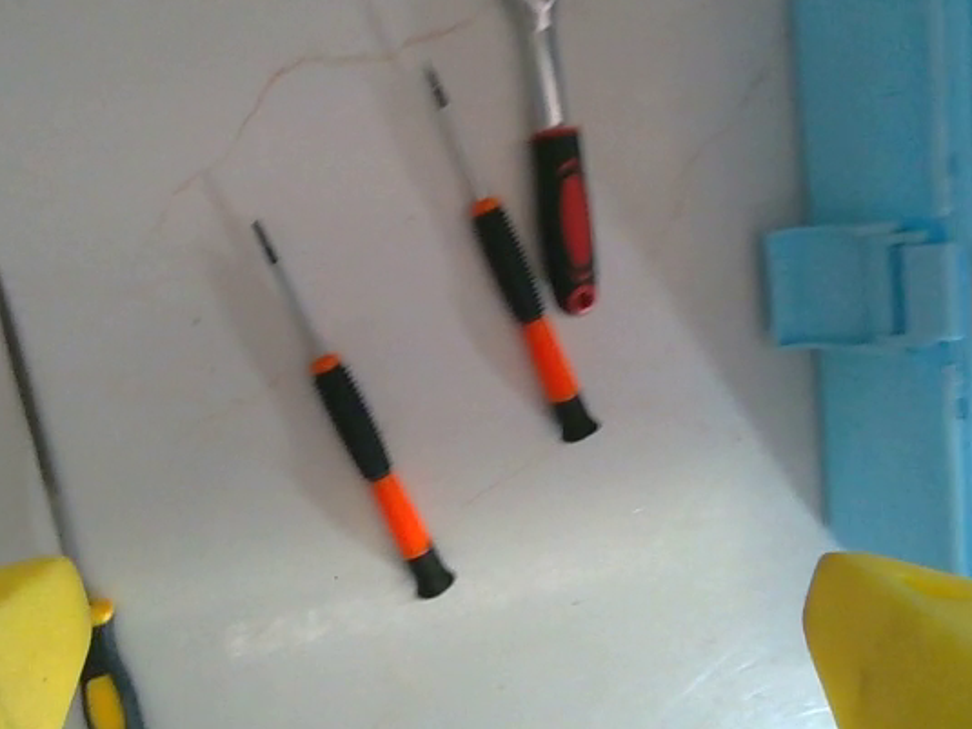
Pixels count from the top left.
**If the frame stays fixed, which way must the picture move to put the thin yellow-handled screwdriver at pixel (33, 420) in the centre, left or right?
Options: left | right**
right

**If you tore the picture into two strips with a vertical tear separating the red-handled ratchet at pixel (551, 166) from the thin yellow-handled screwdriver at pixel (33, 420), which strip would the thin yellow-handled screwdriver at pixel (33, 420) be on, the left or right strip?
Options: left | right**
left

